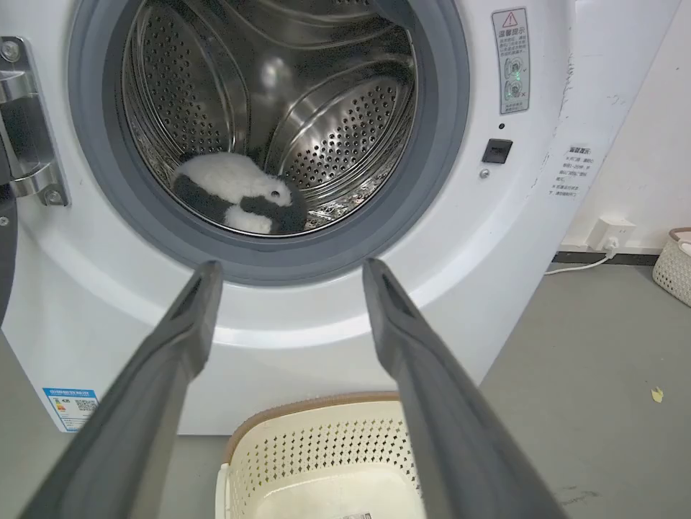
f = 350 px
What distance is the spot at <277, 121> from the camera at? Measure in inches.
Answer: 25.9
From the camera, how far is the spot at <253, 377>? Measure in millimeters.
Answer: 445
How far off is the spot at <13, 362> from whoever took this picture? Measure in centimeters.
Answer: 56.1
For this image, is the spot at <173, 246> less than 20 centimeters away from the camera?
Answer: no
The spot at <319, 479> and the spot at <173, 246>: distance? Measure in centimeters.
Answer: 40.3
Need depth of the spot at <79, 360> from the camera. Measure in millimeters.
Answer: 391
